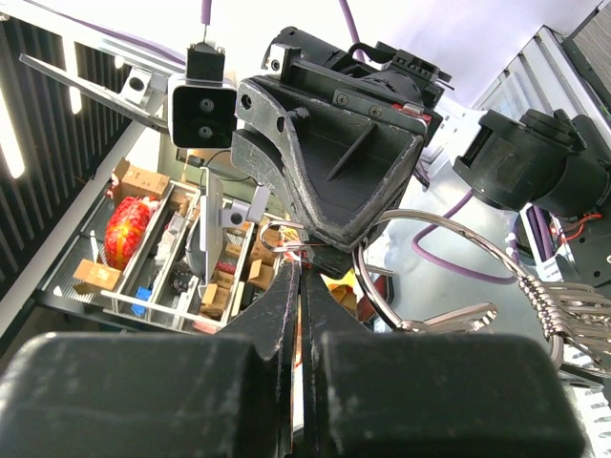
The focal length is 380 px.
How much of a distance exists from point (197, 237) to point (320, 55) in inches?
13.93

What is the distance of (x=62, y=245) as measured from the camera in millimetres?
3225

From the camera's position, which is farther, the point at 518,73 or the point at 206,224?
the point at 518,73

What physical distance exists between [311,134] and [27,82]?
3.152 metres

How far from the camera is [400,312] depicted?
66.9 centimetres

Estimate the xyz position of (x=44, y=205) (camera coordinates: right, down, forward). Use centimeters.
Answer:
(-221.9, -19.5, 312.7)

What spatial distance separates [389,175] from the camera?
15.4 cm

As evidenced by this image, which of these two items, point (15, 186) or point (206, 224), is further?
point (15, 186)

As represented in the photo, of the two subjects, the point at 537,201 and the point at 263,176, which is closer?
the point at 263,176

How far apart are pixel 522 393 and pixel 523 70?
0.661m

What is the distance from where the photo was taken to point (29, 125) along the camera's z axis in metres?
2.648

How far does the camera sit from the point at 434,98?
0.944 feet

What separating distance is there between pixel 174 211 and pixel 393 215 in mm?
3648

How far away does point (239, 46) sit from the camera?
2.102 ft

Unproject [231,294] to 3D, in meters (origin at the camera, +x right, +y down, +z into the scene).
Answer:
(-0.649, 0.565, 3.218)

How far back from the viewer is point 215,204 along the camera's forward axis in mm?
608

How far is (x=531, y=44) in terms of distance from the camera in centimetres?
55.7
